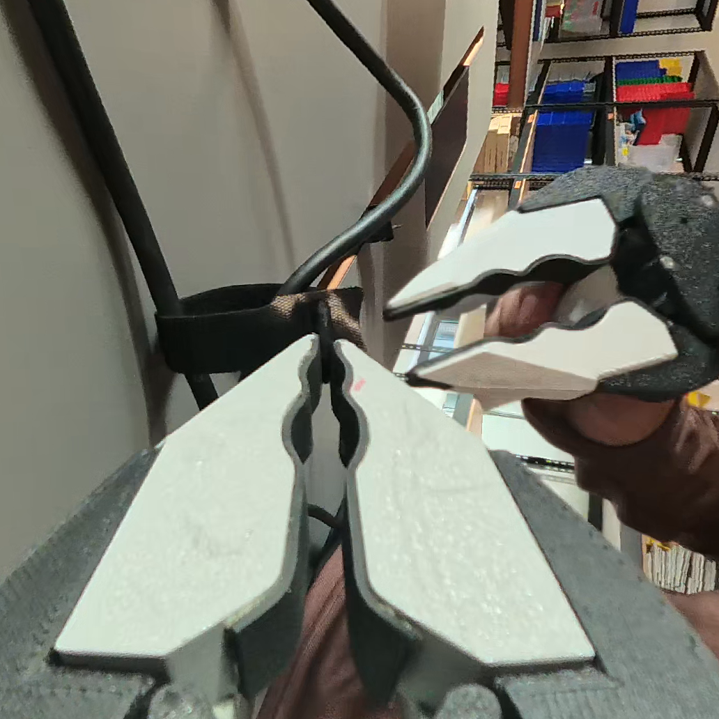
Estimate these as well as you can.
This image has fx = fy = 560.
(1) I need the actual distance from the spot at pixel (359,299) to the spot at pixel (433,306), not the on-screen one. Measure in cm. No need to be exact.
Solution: about 3 cm
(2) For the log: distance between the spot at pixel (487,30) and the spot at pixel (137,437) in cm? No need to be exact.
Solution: about 86 cm
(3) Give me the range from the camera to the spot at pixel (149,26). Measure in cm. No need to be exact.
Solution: about 17 cm
